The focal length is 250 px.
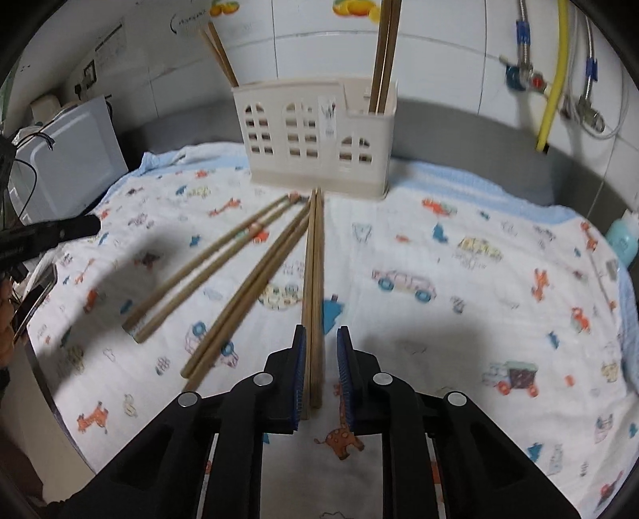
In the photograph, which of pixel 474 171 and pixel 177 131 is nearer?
pixel 474 171

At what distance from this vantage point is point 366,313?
0.592ft

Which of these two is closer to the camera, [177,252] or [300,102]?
[300,102]

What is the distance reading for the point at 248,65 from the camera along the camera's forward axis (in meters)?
0.304

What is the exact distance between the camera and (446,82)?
0.249m

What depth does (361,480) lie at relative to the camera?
4.03 inches

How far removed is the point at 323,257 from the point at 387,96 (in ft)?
0.665

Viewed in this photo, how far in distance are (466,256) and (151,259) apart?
13.45 inches

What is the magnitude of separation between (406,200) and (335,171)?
0.314 ft

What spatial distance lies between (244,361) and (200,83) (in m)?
0.508

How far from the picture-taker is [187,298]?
197mm

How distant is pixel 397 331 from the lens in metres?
0.169

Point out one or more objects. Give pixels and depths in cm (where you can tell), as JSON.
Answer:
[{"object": "patterned cloth", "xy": [459, 248], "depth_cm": 22.3}, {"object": "blue bottle", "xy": [621, 239]}, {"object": "yellow hose", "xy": [557, 80]}, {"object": "cream utensil holder", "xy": [315, 135], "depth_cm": 24.3}, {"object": "white appliance", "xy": [67, 159]}]

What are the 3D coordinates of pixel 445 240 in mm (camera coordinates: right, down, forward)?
(131, -32, 231)

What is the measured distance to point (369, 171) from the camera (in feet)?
0.853

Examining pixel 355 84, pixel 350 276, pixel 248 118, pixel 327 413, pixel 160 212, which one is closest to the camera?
pixel 327 413

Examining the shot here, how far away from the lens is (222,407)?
0.208 ft

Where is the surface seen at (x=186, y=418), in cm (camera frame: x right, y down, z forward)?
(-4.0, 4.4, 5.6)
